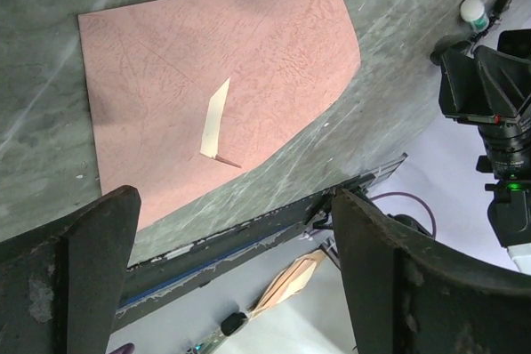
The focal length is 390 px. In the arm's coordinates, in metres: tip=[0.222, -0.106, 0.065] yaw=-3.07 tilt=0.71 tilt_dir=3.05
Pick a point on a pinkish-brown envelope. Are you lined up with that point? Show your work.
Pinkish-brown envelope: pixel (262, 35)
Where the gripper would land if lowered straight down: (151, 101)
Gap right in the image ≈ 0.065 m
Gap up in the image ≈ 0.003 m
Image right, in the arm's axes = (cos(yaw), sin(yaw)) = (cos(-3.07), sin(-3.07)) = (-0.997, -0.072)
Image up, in the arm's axes = (-sin(yaw), cos(yaw)) = (0.072, -0.997)
Move = gap right * image right + gap up * image up = 0.065 * (-0.997, -0.072) + 0.003 * (0.072, -0.997) = (-0.065, -0.008) m
Target = tip + move = (0.222, -0.106) + (-0.065, -0.008) = (0.157, -0.114) m
Length of the move = sqrt((-0.065)^2 + (-0.008)^2) = 0.065 m
Lined up (within 0.02 m)? 0.065 >= 0.02, so no
